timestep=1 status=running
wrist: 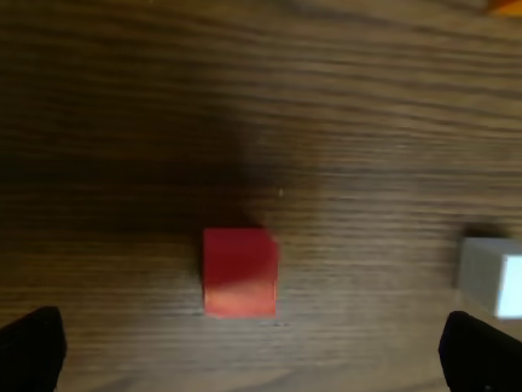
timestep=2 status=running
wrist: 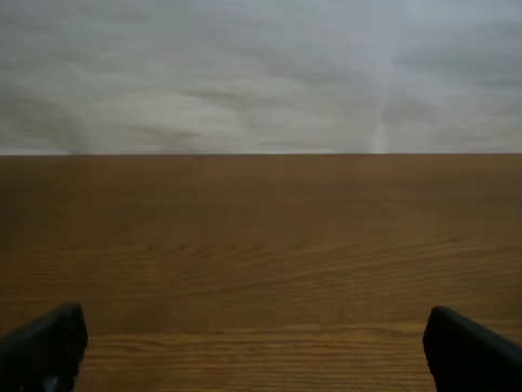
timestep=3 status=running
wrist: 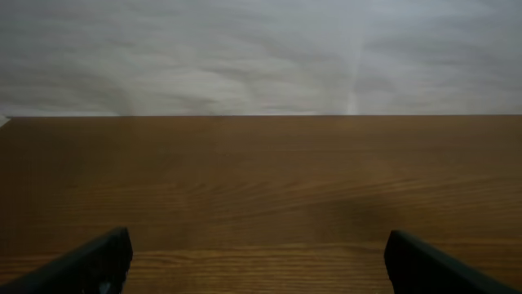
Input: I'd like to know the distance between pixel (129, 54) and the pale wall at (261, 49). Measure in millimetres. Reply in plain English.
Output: I'd say 287 mm.
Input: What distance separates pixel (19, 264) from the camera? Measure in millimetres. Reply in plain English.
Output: Somewhere near 286 mm.
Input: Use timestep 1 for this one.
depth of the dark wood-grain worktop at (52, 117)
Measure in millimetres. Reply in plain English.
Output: It's roughly 145 mm from the lens.
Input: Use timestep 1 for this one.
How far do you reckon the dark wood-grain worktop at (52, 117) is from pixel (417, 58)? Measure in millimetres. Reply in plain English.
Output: Just about 149 mm.
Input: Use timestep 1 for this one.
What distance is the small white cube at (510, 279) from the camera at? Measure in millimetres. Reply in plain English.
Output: I'd estimate 159 mm.
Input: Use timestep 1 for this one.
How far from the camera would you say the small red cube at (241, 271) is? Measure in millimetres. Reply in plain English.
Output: 139 mm from the camera.
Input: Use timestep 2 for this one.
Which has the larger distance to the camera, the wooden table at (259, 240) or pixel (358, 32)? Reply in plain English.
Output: Pixel (358, 32) lies farther out.
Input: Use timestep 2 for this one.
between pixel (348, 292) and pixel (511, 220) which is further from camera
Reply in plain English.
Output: Pixel (511, 220), it's more distant.
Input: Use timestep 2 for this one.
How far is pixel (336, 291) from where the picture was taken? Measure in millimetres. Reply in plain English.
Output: Approximately 350 mm.
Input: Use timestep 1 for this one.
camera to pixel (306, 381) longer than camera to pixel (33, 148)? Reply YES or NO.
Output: YES
